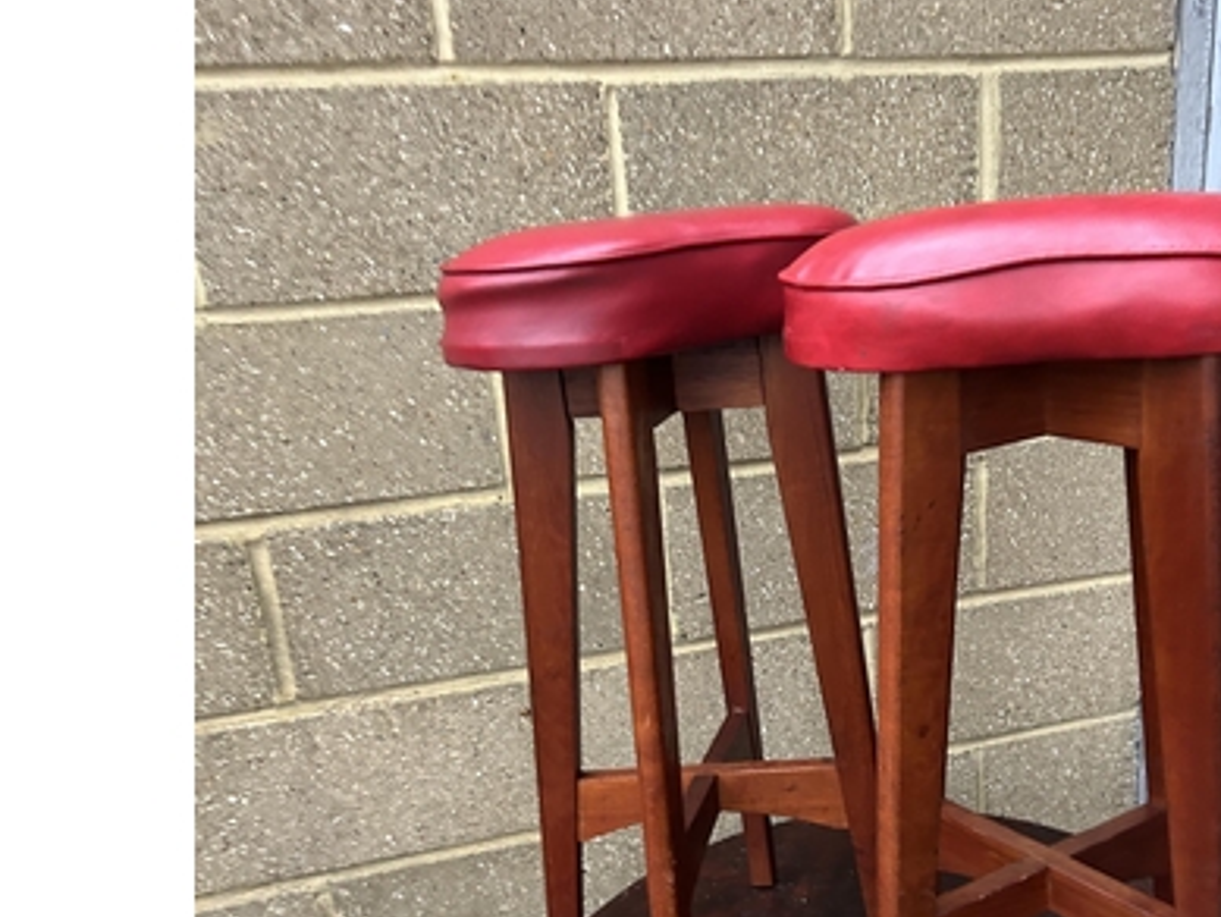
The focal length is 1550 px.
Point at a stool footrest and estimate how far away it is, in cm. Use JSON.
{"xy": [732, 786], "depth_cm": 142.3}
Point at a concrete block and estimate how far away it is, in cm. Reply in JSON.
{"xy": [381, 183], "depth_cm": 169.6}
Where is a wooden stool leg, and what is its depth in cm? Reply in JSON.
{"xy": [1194, 739], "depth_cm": 107.2}
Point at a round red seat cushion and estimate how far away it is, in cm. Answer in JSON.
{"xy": [1065, 281], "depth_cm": 98.6}
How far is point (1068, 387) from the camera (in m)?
1.073
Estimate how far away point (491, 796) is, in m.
1.976
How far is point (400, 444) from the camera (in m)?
1.797
